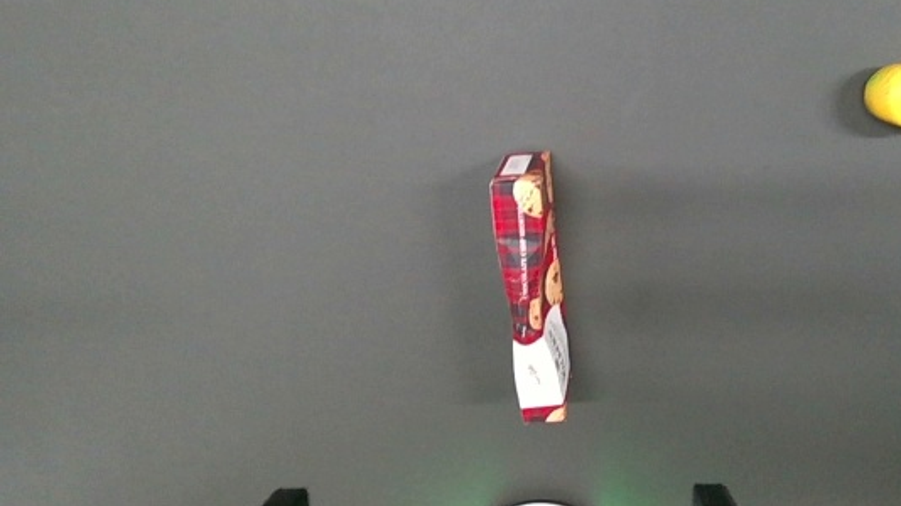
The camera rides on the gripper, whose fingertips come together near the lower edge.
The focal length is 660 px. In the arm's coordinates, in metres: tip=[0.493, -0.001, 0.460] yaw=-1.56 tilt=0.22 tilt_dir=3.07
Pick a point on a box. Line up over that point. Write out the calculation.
Box: pixel (523, 193)
Going straight down, the gripper lands at: (536, 145)
Gap right in the picture ≈ -0.008 m
Gap up in the picture ≈ -0.021 m
Picture right, in the arm's axes = (cos(yaw), sin(yaw)) = (cos(-1.56), sin(-1.56)) = (0.011, -1.000)
Picture up, in the arm's axes = (-sin(yaw), cos(yaw)) = (1.000, 0.011)
Move = gap right · picture right + gap up · picture up = -0.008 · (0.011, -1.000) + (-0.021) · (1.000, 0.011) = (-0.021, 0.008) m
New position = tip + move = (0.493, -0.001) + (-0.021, 0.008) = (0.472, 0.007) m
Distance to move = √((-0.021)² + 0.008²) = 0.022 m
Already lined up (within 0.02 m)? 0.022 ≥ 0.02, so no
